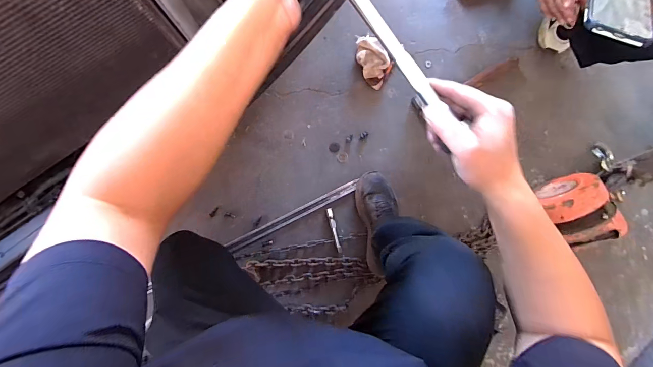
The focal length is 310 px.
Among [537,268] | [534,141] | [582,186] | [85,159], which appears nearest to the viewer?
[85,159]

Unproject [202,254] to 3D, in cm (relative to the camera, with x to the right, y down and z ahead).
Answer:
(-27.0, 15.4, 67.4)

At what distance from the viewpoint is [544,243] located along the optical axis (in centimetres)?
32.4

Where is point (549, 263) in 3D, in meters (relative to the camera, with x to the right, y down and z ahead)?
(0.235, 0.084, 0.326)

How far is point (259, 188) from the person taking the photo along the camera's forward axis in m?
0.87

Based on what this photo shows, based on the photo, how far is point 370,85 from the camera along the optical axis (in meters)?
0.86

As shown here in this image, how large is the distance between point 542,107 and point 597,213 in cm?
31.9

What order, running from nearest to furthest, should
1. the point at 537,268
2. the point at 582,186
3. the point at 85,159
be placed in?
the point at 85,159 → the point at 537,268 → the point at 582,186

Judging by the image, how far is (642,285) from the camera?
2.926 ft

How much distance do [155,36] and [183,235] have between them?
0.42m

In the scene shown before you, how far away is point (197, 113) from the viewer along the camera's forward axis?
275 millimetres

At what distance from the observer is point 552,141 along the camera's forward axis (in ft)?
2.93

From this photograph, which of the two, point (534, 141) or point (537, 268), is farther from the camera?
point (534, 141)

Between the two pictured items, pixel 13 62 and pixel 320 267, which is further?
pixel 320 267

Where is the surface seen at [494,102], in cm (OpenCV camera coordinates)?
(17.0, -8.2, 31.3)

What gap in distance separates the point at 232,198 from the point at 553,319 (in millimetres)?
743

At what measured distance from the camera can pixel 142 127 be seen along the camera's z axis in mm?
265

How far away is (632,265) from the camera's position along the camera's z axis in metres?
0.89

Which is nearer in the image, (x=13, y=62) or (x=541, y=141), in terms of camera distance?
(x=13, y=62)

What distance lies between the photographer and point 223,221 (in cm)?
86.2

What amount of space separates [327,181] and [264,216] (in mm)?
201

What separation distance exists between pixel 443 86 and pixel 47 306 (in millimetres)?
377

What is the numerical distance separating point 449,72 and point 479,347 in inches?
29.72
